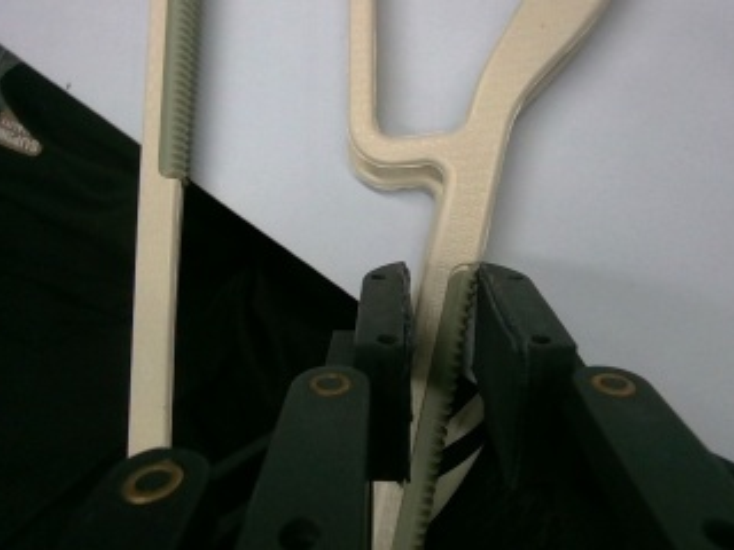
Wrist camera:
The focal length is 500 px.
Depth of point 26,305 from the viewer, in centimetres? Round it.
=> 24
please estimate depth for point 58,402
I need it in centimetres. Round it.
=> 21
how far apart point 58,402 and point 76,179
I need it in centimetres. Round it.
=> 11
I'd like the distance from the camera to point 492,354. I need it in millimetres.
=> 81
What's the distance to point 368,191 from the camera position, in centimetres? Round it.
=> 12
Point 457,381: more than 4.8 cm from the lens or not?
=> yep
